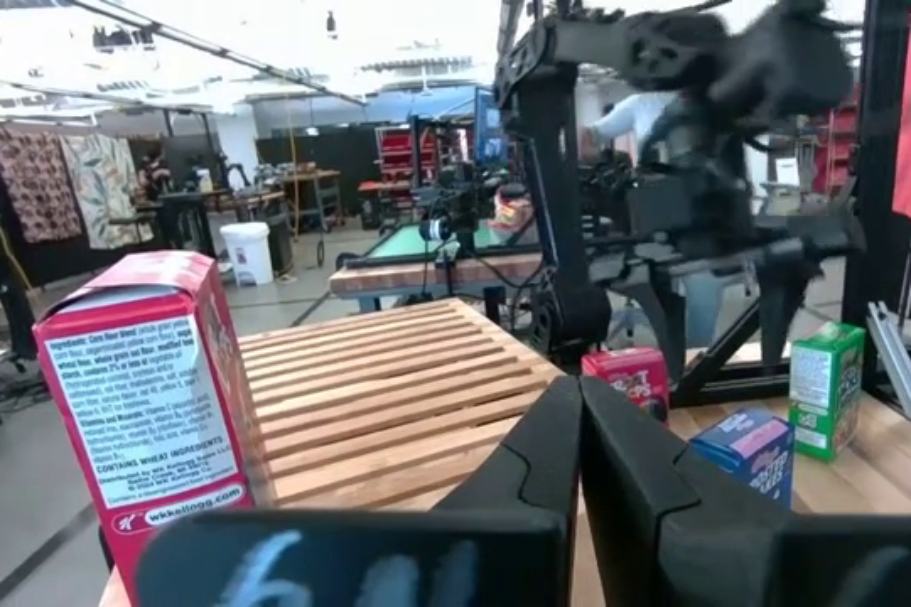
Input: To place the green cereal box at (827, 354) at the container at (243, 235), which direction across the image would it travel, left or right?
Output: left
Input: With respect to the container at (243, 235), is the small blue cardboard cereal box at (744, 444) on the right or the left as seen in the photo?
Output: right
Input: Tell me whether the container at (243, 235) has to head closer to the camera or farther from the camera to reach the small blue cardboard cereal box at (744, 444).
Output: closer
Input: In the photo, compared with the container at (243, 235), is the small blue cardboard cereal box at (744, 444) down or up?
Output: down
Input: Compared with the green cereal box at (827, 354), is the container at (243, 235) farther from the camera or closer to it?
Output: farther
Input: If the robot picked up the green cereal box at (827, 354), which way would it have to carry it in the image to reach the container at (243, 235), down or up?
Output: up
